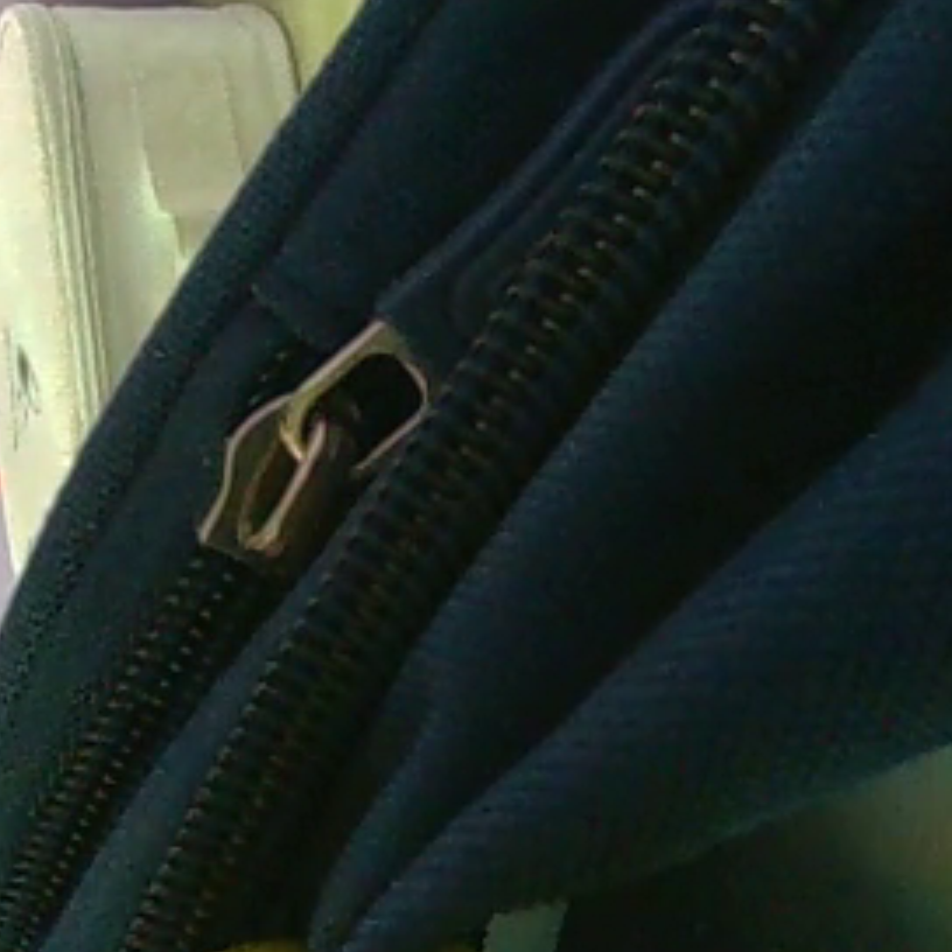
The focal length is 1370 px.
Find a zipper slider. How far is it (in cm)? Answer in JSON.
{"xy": [320, 439], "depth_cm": 9.0}
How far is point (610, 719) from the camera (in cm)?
7.1
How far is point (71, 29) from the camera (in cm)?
46.0
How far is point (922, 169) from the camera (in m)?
0.070
